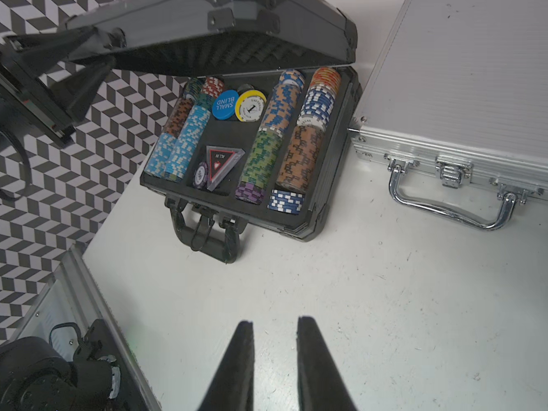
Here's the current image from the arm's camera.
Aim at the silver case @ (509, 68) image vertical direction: up
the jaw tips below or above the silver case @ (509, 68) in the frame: below
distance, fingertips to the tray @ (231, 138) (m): 0.329
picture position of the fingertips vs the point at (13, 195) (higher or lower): lower
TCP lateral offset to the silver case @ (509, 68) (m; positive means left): -0.221
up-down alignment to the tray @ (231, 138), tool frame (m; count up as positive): -0.056
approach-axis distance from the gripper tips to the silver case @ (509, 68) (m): 0.189
